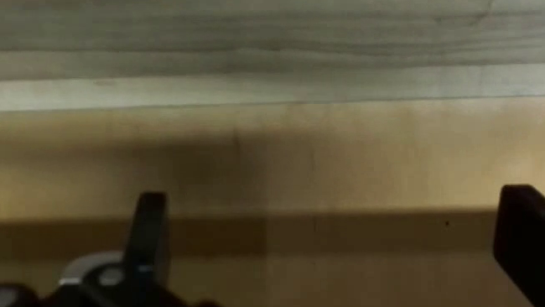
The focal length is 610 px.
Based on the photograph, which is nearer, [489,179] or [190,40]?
[190,40]

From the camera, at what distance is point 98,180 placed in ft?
0.866

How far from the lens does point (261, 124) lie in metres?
0.259

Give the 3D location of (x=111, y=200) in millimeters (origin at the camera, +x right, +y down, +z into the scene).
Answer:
(-72, 21, 268)

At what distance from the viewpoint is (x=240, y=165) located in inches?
10.44

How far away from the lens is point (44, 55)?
0.137m

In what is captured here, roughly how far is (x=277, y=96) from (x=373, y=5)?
1.17 inches

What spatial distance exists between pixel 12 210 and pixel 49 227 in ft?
0.058

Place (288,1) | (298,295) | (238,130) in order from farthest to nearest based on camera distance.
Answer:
(298,295) → (238,130) → (288,1)

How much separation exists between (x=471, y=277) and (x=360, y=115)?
9.5 centimetres

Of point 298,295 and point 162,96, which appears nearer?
point 162,96

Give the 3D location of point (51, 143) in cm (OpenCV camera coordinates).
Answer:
(-9.5, -0.4, 25.7)

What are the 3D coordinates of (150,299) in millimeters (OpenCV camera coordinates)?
(-21, 25, 104)

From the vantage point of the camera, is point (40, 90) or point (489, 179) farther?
point (489, 179)

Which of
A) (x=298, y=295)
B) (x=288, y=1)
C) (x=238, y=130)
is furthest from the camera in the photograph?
(x=298, y=295)

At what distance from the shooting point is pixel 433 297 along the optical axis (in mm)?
293

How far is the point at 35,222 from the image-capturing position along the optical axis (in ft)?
0.883

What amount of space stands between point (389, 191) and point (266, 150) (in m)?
0.057

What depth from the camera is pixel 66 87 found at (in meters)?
0.141

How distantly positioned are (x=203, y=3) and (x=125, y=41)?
20 millimetres

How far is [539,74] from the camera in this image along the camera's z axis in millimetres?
147

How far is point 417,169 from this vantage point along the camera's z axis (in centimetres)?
27.0
